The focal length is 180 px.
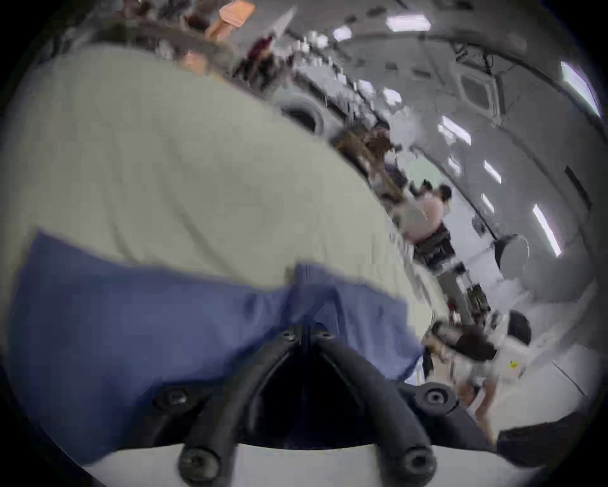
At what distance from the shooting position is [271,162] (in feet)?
0.966

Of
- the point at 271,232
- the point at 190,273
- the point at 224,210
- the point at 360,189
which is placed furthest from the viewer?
the point at 360,189

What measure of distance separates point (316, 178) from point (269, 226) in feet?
0.879

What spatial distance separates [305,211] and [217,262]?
0.588 feet

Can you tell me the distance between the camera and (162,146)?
13.6 cm

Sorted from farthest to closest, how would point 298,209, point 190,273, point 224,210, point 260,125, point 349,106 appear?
point 349,106
point 260,125
point 298,209
point 224,210
point 190,273

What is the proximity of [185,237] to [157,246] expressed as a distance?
24 mm

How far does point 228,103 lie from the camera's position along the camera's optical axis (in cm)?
31.7

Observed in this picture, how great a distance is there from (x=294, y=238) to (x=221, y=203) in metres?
0.097

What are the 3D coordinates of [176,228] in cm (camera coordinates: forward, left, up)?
(11.8, 10.0, 1.2)

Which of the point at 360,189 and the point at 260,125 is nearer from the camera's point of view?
the point at 260,125

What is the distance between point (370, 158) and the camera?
146.7 centimetres

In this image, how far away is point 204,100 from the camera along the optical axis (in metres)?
0.244

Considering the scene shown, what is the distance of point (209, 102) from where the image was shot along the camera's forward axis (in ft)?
0.835

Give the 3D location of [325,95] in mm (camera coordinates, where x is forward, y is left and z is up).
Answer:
(986, -148, 1046)

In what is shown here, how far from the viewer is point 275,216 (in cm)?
22.1

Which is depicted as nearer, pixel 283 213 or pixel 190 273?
pixel 190 273

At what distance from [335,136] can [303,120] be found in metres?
0.307

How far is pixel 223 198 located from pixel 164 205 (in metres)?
0.064

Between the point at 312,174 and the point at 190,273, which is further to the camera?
the point at 312,174

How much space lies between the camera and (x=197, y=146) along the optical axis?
0.177m

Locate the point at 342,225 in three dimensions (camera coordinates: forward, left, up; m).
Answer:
(0.374, -0.081, 0.040)

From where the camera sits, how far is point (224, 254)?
14.2cm
